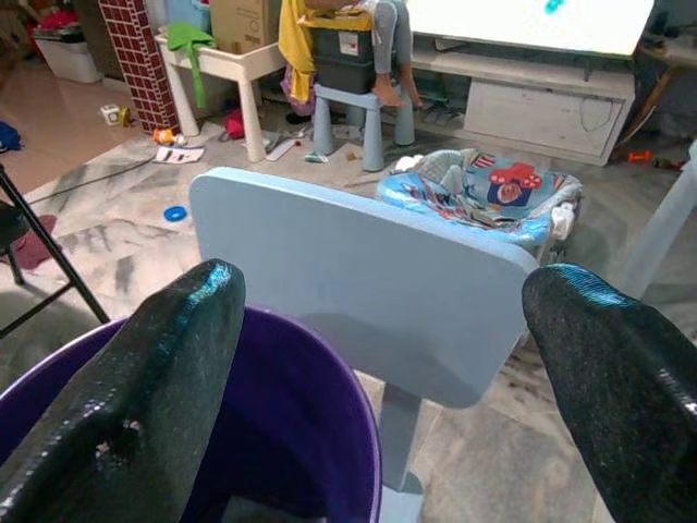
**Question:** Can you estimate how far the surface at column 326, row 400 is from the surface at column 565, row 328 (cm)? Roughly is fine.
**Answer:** 30 centimetres

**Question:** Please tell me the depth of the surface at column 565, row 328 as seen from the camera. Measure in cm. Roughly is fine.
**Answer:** 8 centimetres

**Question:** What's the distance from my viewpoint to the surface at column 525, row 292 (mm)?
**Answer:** 105 millimetres

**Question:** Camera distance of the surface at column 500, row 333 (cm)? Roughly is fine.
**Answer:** 38 centimetres

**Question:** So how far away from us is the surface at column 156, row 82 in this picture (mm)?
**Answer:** 1743 millimetres

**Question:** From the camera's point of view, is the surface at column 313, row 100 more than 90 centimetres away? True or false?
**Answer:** True

